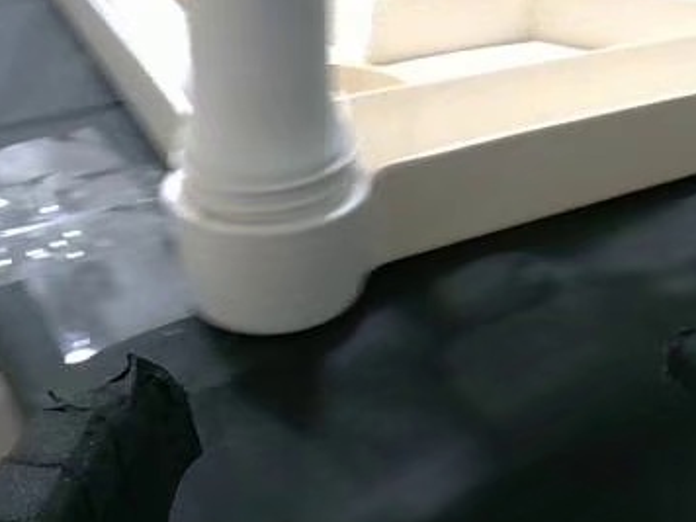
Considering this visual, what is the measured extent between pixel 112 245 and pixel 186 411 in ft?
0.630

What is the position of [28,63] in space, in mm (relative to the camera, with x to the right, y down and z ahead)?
(-174, -108, 447)

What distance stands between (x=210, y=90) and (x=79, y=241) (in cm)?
10.9

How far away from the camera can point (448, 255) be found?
0.271 metres

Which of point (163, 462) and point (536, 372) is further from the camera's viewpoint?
point (536, 372)

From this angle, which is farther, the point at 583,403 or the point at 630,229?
the point at 630,229

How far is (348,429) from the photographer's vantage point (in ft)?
0.672

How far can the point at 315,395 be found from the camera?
216 millimetres

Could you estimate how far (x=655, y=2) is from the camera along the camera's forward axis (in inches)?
15.63

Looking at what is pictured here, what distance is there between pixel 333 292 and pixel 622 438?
9.2 cm

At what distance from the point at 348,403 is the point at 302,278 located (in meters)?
0.038

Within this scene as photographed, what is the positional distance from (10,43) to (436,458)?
394mm

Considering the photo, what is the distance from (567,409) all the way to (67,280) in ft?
0.546

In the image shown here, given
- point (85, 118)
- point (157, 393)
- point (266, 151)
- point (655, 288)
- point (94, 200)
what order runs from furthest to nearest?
1. point (85, 118)
2. point (94, 200)
3. point (655, 288)
4. point (266, 151)
5. point (157, 393)

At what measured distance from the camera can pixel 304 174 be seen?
214 mm

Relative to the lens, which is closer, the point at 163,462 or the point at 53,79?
the point at 163,462

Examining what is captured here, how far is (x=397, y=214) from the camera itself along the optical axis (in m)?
0.250

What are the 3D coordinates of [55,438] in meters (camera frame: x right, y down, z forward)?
(-0.029, 0.018, 0.080)

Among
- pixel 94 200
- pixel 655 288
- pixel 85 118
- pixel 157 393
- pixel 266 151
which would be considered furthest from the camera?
pixel 85 118

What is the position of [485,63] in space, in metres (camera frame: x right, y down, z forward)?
(0.075, -0.106, 0.423)

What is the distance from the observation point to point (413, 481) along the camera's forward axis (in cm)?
19.1

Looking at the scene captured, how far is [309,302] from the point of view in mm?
231

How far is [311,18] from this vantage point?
0.657 feet
